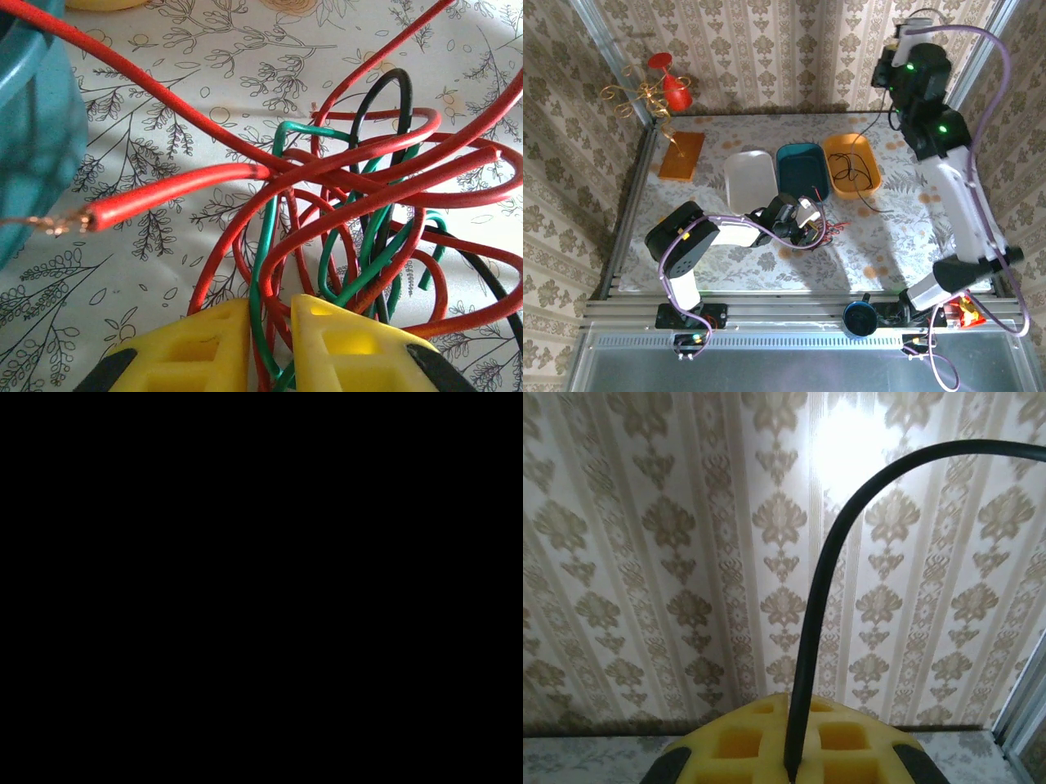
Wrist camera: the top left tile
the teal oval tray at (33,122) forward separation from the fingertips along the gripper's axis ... 1cm.
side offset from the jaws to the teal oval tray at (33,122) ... Left: 6cm.
